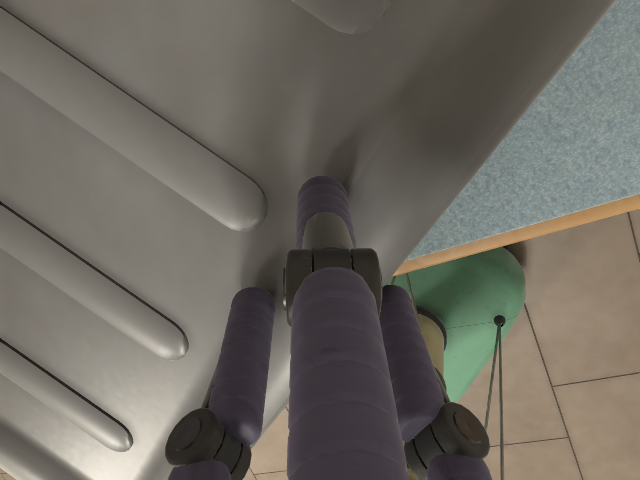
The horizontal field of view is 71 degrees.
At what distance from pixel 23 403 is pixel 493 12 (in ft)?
0.780

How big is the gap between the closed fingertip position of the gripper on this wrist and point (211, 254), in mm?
41

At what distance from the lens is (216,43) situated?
0.121 m

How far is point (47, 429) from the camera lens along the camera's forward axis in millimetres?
208

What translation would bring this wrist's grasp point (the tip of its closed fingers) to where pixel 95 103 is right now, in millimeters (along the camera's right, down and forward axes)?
(-68, -56, 5)

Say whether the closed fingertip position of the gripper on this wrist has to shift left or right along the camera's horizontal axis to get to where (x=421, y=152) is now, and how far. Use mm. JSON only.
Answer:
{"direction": "right", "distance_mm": 25}

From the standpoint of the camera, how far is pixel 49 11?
131 millimetres

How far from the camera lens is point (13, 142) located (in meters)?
0.152

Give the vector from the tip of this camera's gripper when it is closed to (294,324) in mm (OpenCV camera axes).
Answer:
(-5, -3, -62)

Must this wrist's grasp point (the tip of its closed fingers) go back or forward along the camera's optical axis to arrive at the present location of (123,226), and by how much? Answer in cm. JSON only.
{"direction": "forward", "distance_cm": 2.3}

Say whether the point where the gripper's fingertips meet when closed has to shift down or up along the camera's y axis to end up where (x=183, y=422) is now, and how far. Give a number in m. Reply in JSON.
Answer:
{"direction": "down", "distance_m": 0.027}

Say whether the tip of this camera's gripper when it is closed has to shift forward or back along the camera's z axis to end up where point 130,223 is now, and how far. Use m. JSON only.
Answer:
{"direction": "forward", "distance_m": 0.021}

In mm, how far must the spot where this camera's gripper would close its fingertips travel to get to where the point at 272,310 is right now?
19

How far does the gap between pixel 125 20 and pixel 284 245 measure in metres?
0.077

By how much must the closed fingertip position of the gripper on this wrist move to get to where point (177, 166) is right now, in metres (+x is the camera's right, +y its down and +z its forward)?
(-0.044, -0.038, 0.005)

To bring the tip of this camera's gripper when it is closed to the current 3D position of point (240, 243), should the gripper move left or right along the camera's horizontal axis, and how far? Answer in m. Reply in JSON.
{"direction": "left", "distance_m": 0.026}

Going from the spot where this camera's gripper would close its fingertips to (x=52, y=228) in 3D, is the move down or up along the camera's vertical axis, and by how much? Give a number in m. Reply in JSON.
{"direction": "up", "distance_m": 0.020}

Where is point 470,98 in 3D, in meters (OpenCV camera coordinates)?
(0.035, -0.033, 0.106)

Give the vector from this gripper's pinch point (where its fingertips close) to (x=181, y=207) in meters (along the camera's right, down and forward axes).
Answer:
(-0.045, -0.026, 0.013)

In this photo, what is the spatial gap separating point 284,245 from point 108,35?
7.8cm
